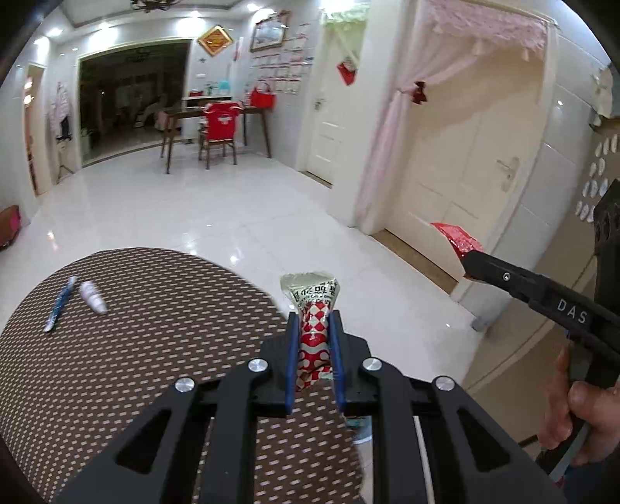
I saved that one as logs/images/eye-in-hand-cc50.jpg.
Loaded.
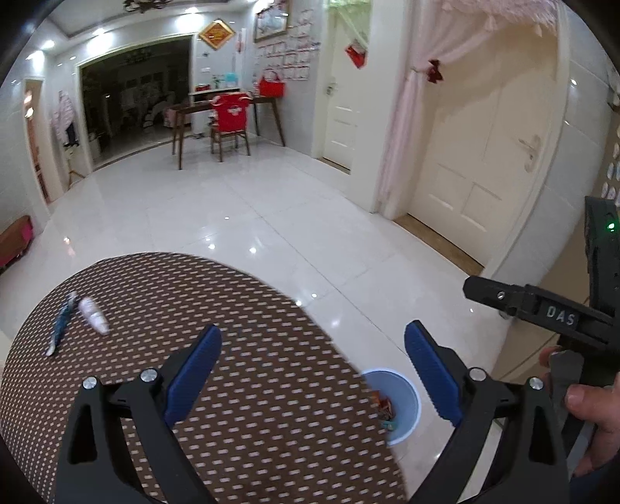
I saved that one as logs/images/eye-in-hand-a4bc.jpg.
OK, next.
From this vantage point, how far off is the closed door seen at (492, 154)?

3.6 feet.

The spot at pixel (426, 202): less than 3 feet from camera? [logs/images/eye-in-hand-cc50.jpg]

No.

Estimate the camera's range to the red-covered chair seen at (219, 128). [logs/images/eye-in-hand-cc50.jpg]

7.3 feet.

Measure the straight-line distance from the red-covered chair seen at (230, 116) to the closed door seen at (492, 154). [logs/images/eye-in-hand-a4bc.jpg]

8.1 feet.

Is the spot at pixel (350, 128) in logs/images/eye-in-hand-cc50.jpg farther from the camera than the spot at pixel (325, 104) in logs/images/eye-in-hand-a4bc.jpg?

No.

